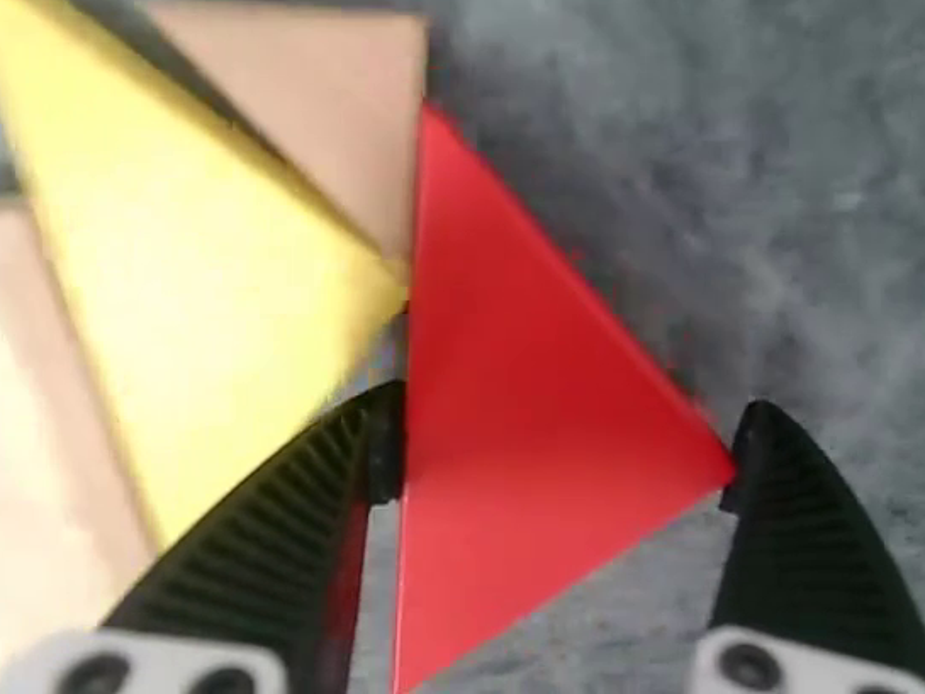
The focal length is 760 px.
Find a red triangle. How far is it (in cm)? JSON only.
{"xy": [557, 448], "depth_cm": 11.4}
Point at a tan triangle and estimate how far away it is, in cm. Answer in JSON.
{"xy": [328, 82], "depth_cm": 10.1}
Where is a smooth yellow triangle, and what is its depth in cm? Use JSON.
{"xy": [226, 302], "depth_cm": 11.2}
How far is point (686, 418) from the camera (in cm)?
11.1
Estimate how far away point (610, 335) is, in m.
0.11
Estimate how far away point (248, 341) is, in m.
0.11
